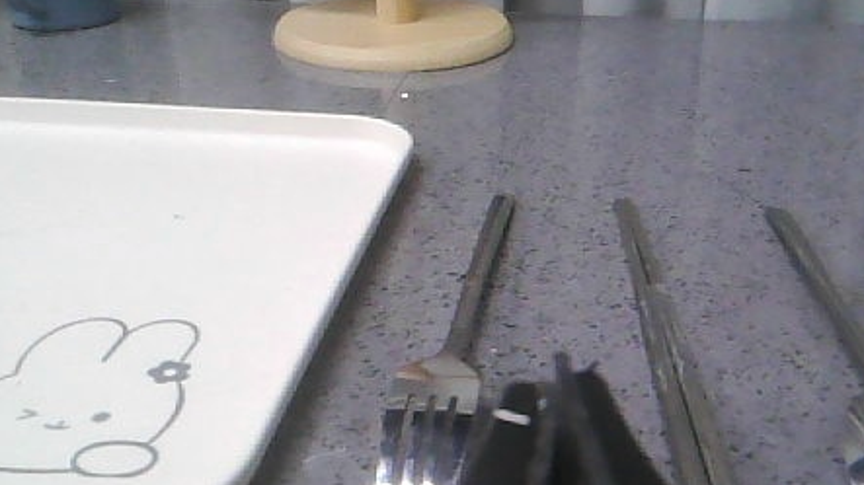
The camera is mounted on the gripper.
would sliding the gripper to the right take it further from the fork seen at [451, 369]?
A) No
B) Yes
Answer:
B) Yes
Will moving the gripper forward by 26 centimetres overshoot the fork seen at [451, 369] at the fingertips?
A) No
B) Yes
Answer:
B) Yes
